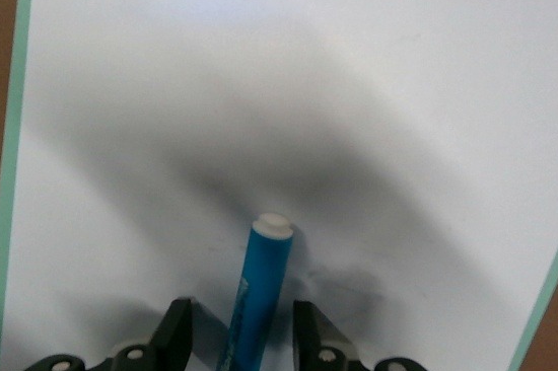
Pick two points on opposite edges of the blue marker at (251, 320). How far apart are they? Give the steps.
Real size ~ 1.5 cm
Endpoints: (232, 316), (271, 326)
Size in the image = sqrt((271 - 232)**2 + (326 - 316)**2) = 40 px
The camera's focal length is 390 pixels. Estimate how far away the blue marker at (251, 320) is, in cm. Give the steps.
Depth = focal length * real size / size in the image = 390 * 1.5 / 40 = 14.6 cm
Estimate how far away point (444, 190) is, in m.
0.145
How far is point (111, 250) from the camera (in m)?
0.157
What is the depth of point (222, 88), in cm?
14.2
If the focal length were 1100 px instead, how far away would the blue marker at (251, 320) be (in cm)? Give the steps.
Depth = focal length * real size / size in the image = 1100 * 1.5 / 40 = 41.2 cm
